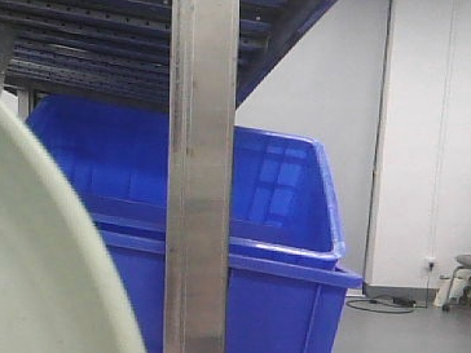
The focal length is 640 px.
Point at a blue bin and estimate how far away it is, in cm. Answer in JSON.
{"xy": [109, 149], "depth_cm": 96.9}
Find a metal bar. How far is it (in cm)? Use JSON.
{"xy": [206, 3], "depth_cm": 60.2}
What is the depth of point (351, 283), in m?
0.71
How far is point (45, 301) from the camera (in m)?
0.14
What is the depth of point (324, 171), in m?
0.89
